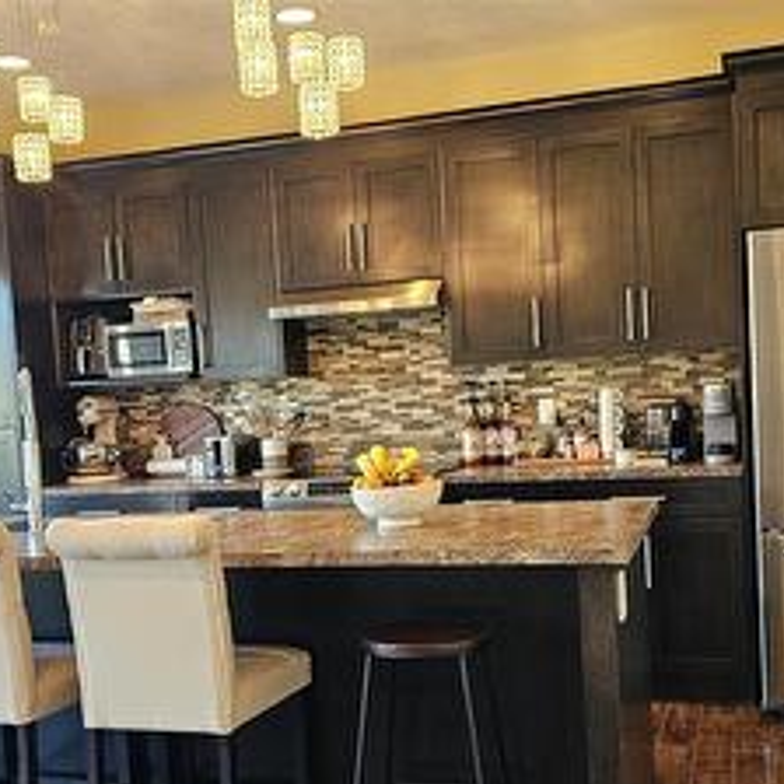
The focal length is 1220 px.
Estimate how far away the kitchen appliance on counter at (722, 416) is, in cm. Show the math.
Edge pixels: (719, 379), (720, 463)
Real span ≈ 34.9 cm
Span in pixels = √((720 - 719)² + (463 - 379)²) = 84 px
Distance = focal length × real span / span in pixels = 1220 × 34.9 / 84 = 506.9 cm
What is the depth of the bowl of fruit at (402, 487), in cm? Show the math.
Edge pixels: (350, 489), (442, 489)
Real span ≈ 24.4 cm
Span in pixels = 442 - 350 = 92 px
Distance = focal length × real span / span in pixels = 1220 × 24.4 / 92 = 323.6 cm
